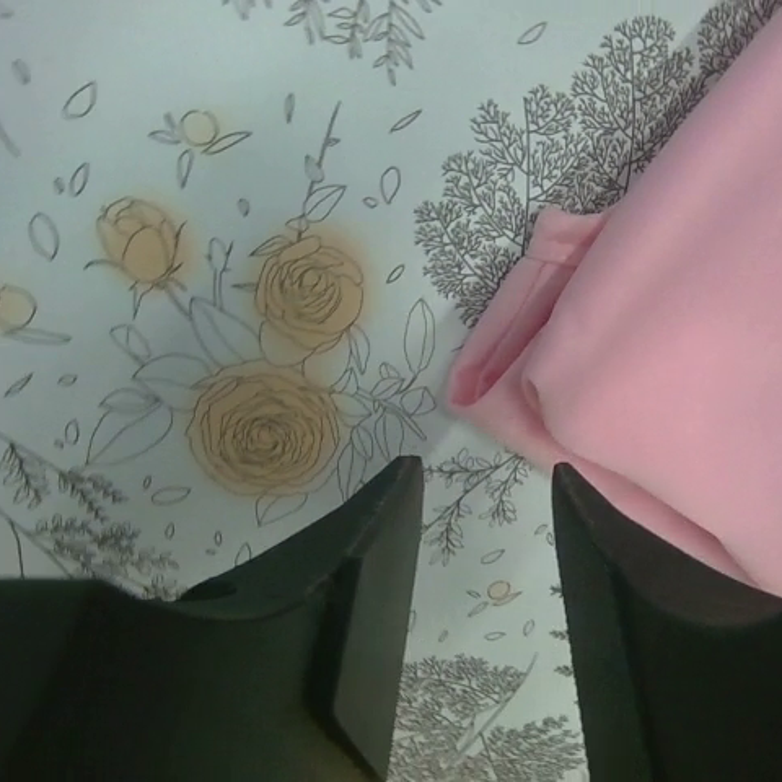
The arm's lateral step to align the jaws with the pink t-shirt @ [769, 351] is 77 millimetres to the right.
The approach depth from the fingertips to the pink t-shirt @ [769, 351] is about 38 millimetres.
